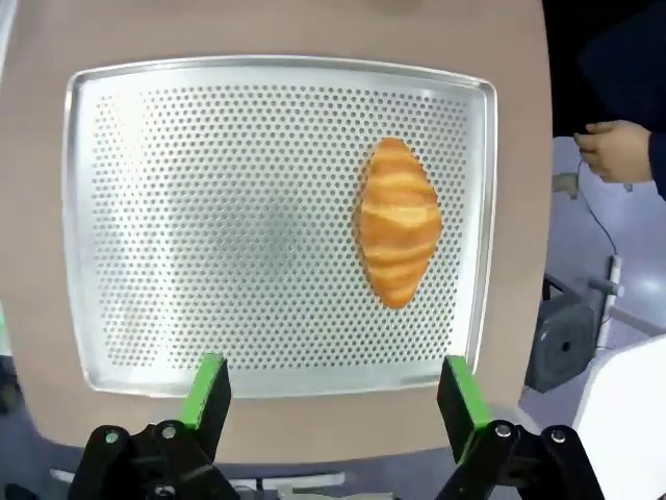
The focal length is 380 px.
how far away is the tray at [209, 208] from the spot at [505, 111]
[centimetres]
Answer: Roughly 30.2 centimetres.
how far away is the croissant at [396, 222] from the spot at [184, 159]
[centimetres]
Answer: Roughly 18.8 centimetres.
how far away is the spot at [322, 25] from the spot at [137, 147]
[centimetres]
Answer: Roughly 19.8 centimetres.
how far away is the spot at [154, 23] from the spot at [121, 388]
[centimetres]
Answer: Roughly 35.1 centimetres.
Checking: how far is the spot at [184, 159] from my camera right now? [centimetres]
Answer: Roughly 30.4 centimetres.
